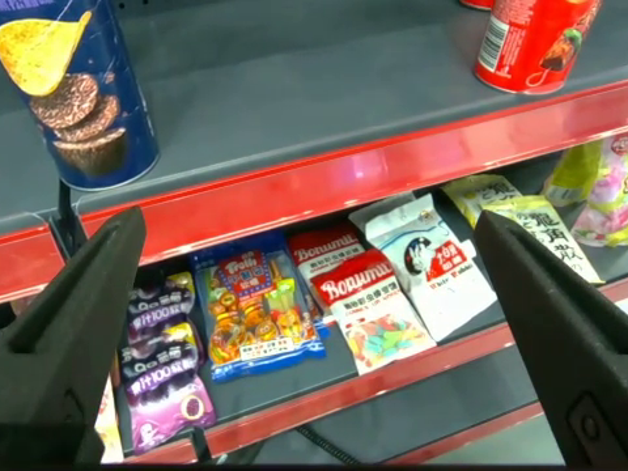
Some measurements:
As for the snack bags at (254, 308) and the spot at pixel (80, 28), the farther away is the snack bags at (254, 308).
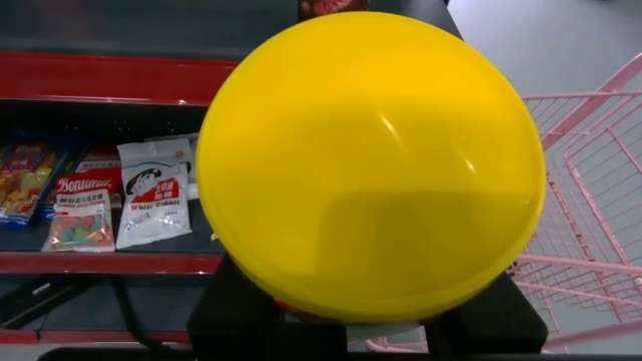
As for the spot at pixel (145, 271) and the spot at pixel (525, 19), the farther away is the spot at pixel (525, 19).
